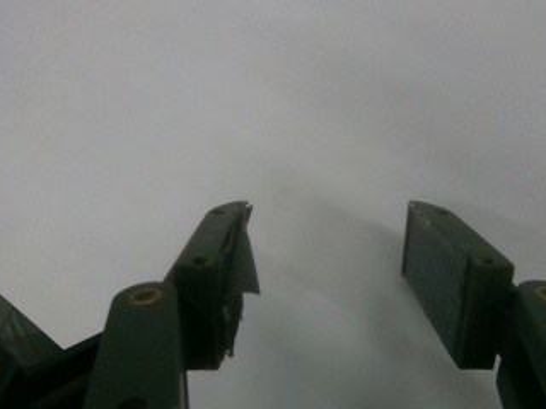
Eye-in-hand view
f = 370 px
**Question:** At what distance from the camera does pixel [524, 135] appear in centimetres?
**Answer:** 11.7

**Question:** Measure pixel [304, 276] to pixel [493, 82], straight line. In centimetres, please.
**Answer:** 9.3

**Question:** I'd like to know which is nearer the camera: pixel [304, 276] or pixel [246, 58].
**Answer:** pixel [304, 276]

